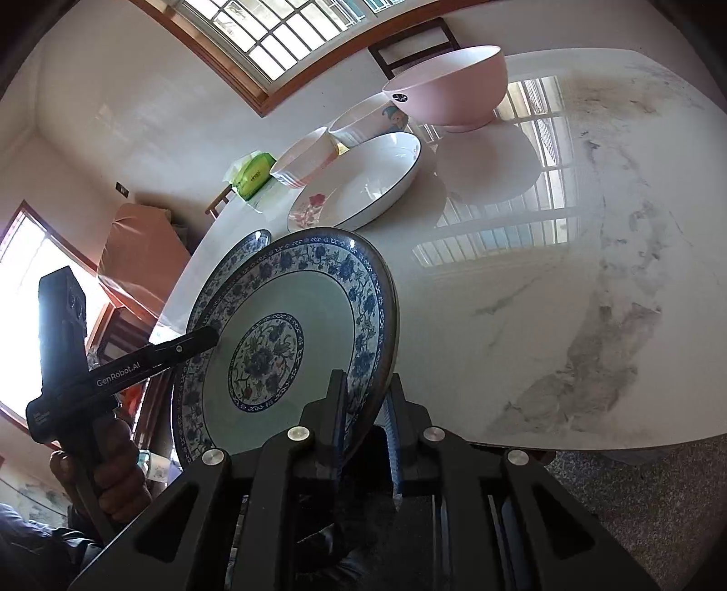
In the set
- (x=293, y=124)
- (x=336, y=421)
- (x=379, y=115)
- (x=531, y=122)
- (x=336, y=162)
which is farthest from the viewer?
(x=293, y=124)

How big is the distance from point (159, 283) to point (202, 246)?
5.427 feet

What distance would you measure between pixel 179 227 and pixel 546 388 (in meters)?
2.694

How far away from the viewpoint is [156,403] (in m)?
1.821

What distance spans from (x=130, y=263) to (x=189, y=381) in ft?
7.784

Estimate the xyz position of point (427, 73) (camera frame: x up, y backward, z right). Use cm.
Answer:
(29.2, -24.8, 8.1)

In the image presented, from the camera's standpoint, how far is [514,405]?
0.357 ft

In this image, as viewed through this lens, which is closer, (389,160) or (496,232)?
(496,232)

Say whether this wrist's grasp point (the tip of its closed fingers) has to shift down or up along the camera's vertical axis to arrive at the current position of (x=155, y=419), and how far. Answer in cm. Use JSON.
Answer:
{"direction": "down", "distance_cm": 90.3}

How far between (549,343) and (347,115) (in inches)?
15.62

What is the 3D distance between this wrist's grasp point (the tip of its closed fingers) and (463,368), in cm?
5.0

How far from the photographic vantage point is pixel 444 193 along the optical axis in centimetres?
21.0

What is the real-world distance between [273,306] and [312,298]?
0.127ft

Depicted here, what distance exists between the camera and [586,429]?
82 mm

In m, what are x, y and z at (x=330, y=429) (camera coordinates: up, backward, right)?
(-0.037, -0.080, -0.010)

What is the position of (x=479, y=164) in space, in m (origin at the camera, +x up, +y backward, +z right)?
(0.125, -0.204, 0.101)

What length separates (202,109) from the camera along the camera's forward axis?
1.093 meters

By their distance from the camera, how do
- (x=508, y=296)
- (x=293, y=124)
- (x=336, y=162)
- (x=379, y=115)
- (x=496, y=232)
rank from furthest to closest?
(x=293, y=124) > (x=336, y=162) > (x=379, y=115) > (x=496, y=232) > (x=508, y=296)

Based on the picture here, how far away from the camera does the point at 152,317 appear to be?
2.059m

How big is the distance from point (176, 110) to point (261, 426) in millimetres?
1909

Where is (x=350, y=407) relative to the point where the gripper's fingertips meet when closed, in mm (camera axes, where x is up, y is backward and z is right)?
(-6, 13, -6)

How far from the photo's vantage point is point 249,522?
4.3 centimetres

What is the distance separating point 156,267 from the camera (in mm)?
1824

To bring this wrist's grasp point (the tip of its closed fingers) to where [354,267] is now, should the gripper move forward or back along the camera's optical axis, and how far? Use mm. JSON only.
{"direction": "forward", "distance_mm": 35}

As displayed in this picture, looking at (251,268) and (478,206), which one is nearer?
(478,206)

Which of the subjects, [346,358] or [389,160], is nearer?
[346,358]

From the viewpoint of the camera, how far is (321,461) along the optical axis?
0.069m
